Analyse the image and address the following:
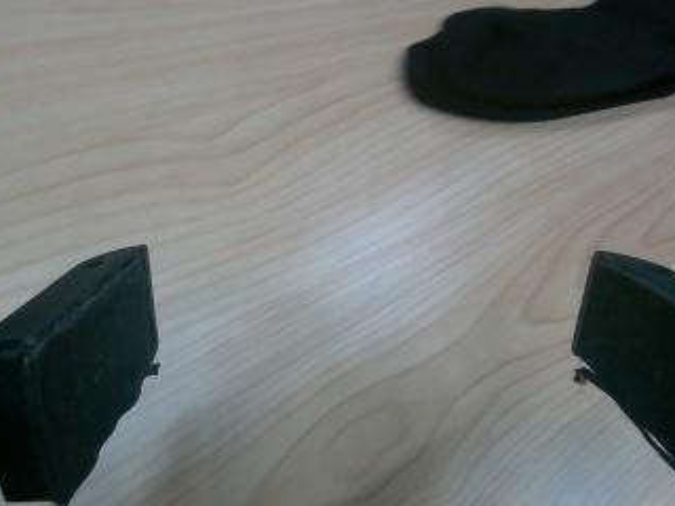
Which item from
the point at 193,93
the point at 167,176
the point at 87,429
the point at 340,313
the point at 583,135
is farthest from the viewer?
the point at 583,135

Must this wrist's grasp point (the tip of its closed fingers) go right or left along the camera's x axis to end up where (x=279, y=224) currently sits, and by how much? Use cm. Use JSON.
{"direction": "left", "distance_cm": 2.6}

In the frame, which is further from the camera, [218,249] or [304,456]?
[218,249]

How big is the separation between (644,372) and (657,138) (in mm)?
192

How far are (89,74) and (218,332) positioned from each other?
133 millimetres

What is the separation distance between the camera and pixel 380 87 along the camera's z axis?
21.2 centimetres

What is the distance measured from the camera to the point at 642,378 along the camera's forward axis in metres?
0.08

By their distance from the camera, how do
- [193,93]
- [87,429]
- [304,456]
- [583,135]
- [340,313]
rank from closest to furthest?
[87,429] → [304,456] → [340,313] → [193,93] → [583,135]

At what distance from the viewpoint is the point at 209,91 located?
0.629 feet

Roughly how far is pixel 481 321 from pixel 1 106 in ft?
0.62

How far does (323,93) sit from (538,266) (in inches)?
4.52

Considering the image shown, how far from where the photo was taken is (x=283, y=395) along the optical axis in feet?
0.39

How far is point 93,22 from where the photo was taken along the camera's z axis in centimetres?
21.0

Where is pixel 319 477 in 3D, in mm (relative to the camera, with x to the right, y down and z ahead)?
(-4, 54, 109)

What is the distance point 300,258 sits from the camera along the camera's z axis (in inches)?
5.79

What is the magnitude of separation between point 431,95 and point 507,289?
0.11 metres

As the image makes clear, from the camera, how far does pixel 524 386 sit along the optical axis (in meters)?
0.13

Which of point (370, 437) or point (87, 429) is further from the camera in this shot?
point (370, 437)

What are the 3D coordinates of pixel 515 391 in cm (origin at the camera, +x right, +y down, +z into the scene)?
(5.0, 3.9, 13.1)

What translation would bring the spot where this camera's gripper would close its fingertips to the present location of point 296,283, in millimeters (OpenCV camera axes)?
(-19, 2, 27)

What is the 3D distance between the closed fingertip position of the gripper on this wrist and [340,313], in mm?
26

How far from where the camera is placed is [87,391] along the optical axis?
6.8 cm

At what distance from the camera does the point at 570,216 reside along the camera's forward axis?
17.9 centimetres

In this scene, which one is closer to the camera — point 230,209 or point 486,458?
point 486,458

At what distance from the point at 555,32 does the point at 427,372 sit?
21.6cm

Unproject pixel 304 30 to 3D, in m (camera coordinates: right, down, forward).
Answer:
(-0.017, -0.114, 0.233)

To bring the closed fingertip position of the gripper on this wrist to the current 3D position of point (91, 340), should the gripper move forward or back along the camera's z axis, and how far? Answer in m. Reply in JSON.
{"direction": "back", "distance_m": 0.044}
